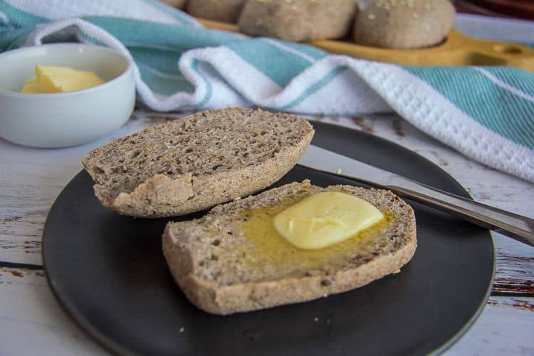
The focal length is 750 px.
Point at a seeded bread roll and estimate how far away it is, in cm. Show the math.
Position in the image: (274, 261)
Opposite edges: (167, 263), (415, 238)
Size in pixels = √((415 − 167)² + (263 − 238)²) = 249 px
Real size ≈ 10.4 cm
Distance = focal length × real size / size in pixels = 750 × 10.4 / 249 = 31.3 cm
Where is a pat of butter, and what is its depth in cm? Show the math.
Position in the image: (325, 220)
Opposite edges: (275, 227), (381, 211)
Size in pixels = √((381 − 275)² + (227 − 211)²) = 107 px
Real size ≈ 4.6 cm
Distance = focal length × real size / size in pixels = 750 × 4.6 / 107 = 32.2 cm
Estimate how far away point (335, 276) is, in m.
0.301
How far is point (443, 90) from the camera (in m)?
0.465
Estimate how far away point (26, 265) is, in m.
0.333
